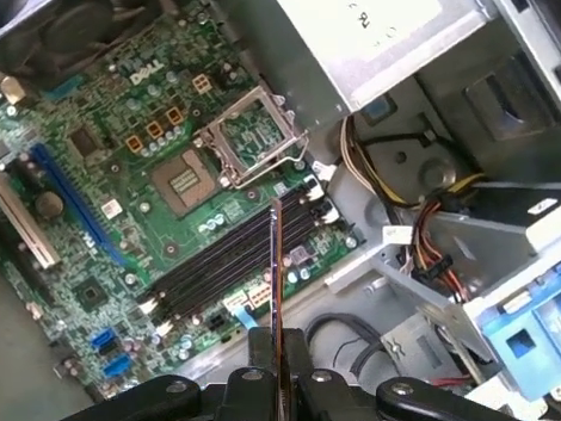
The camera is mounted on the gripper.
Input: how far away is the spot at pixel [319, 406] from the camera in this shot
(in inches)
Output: approx. 4.0 inches
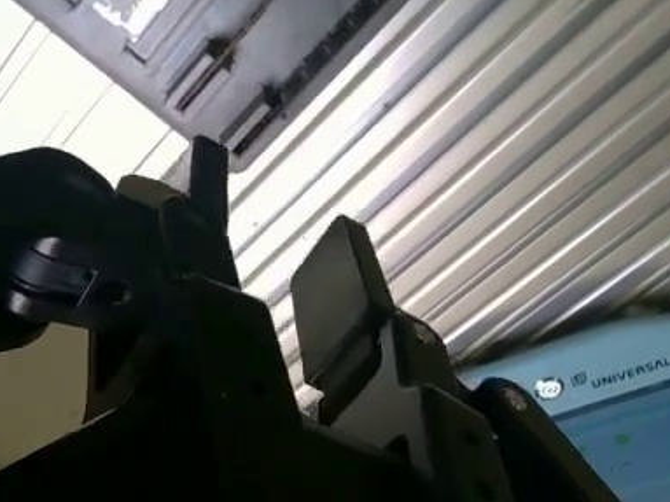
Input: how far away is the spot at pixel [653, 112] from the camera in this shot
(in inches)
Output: approx. 15.1 inches
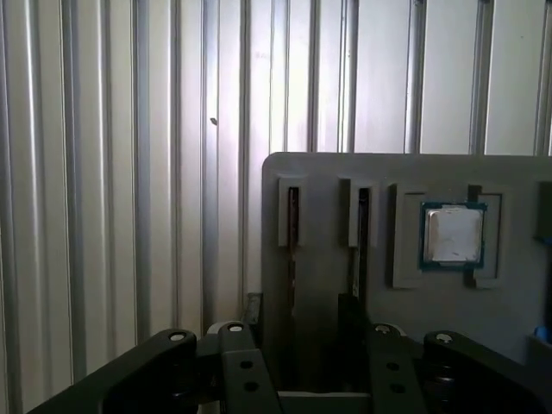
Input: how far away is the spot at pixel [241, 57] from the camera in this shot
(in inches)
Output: approx. 7.6 inches
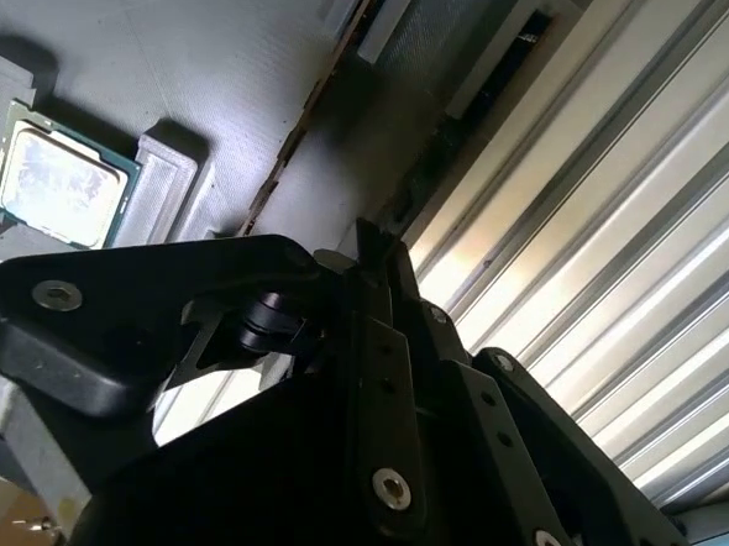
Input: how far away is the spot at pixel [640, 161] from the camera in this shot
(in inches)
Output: approx. 6.3 inches
